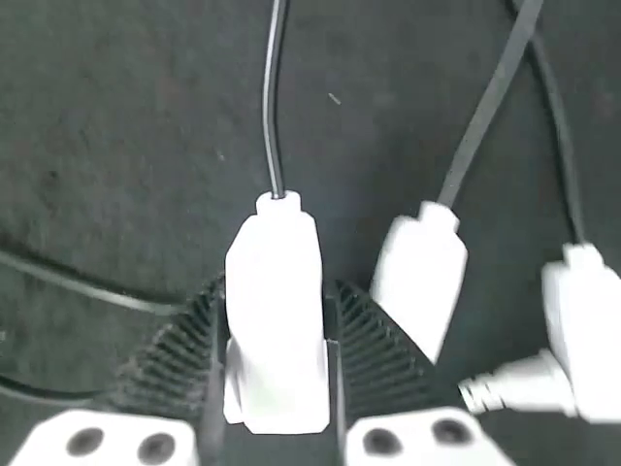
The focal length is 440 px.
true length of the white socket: 6 centimetres
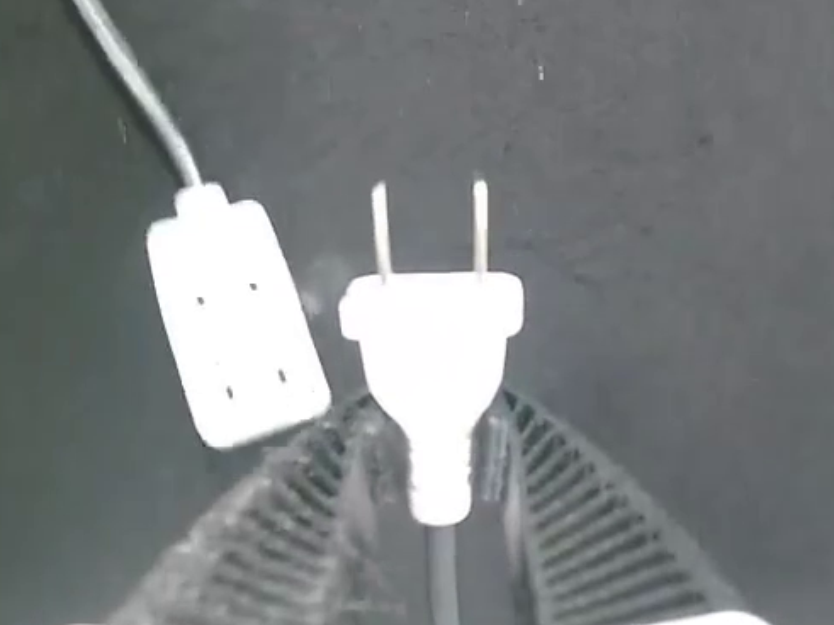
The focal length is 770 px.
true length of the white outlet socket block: 6 centimetres
